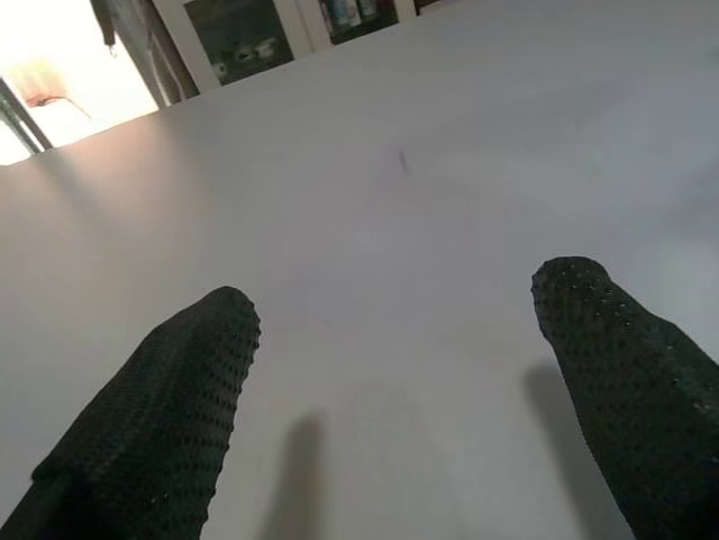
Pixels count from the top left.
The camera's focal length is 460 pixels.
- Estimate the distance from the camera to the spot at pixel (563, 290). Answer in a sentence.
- The spot at pixel (563, 290) lies at roughly 9.0 centimeters from the camera.
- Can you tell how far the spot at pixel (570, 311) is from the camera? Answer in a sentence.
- The camera's distance to the spot at pixel (570, 311) comes out to 8.7 centimeters.
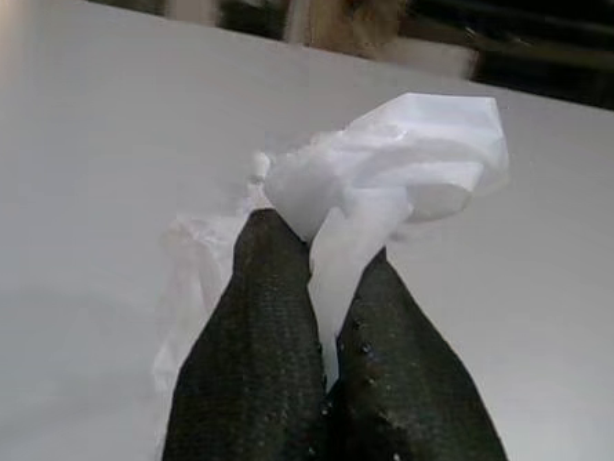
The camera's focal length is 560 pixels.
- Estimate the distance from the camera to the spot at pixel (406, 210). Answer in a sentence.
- The spot at pixel (406, 210) lies at roughly 8.7 centimeters from the camera.
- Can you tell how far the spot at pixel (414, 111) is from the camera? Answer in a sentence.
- The camera's distance to the spot at pixel (414, 111) comes out to 9.6 centimeters.
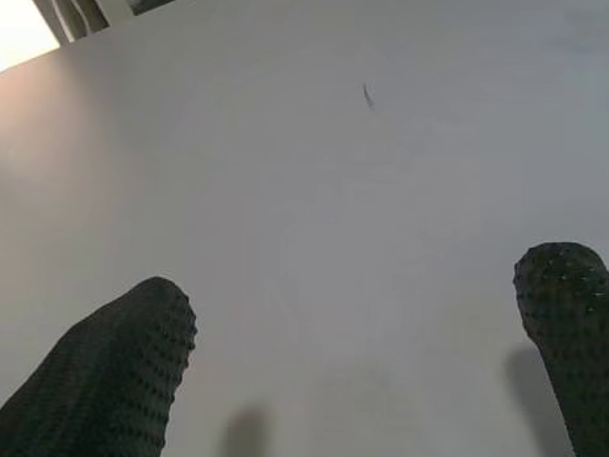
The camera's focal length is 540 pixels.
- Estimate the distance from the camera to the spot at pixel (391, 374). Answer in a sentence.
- The spot at pixel (391, 374) lies at roughly 14.8 centimeters from the camera.
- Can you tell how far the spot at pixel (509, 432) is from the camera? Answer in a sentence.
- The camera's distance to the spot at pixel (509, 432) comes out to 12.3 centimeters.
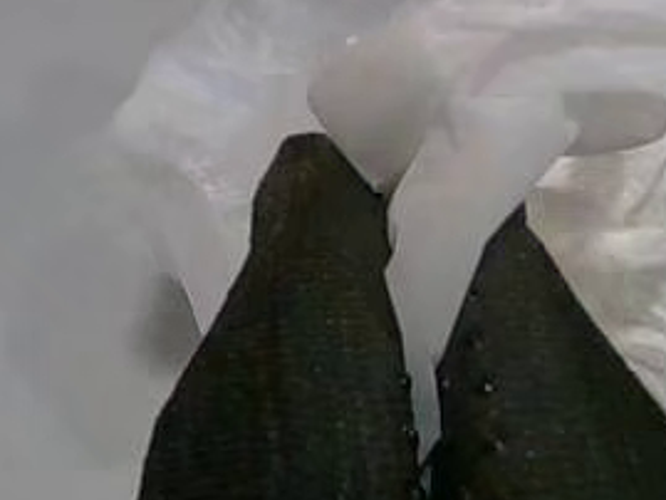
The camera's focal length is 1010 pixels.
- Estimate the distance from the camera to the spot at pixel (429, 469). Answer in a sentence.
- The spot at pixel (429, 469) lies at roughly 6.7 centimeters from the camera.
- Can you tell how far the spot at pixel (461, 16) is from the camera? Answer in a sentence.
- The camera's distance to the spot at pixel (461, 16) comes out to 9.1 centimeters.
